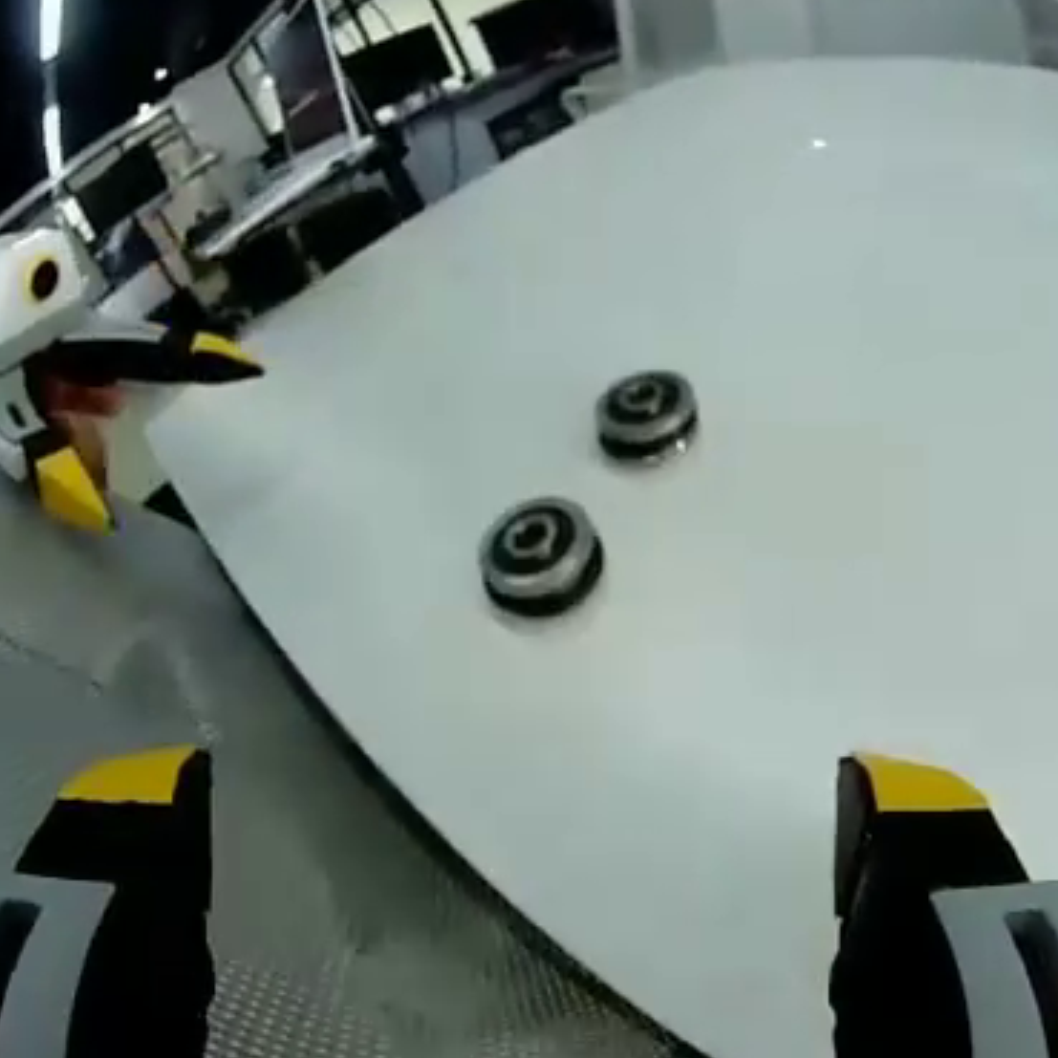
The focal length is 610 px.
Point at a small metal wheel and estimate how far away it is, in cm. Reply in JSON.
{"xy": [537, 557], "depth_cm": 20.1}
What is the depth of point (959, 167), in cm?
34.7
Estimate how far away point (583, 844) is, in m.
0.14
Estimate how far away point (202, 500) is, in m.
0.37
